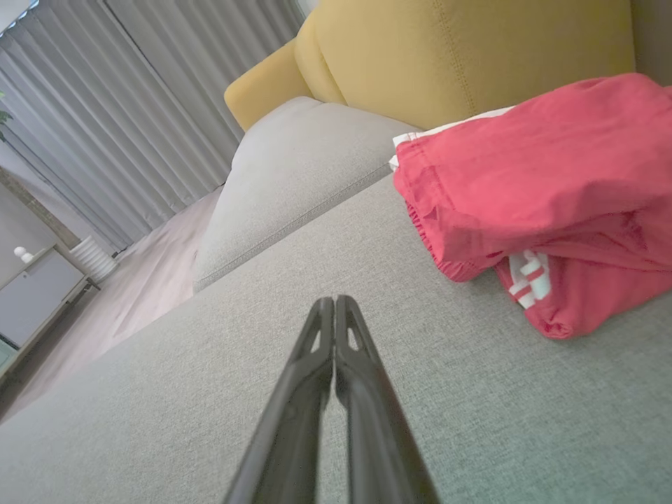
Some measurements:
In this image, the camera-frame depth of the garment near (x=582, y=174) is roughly 15.6 cm.
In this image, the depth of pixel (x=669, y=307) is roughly 15.3 cm.
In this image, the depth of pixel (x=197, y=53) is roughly 328.1 cm.
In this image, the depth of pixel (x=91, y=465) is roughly 26.4 cm.
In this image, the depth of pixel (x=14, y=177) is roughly 304.8 cm.
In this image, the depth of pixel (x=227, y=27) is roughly 324.6 cm.
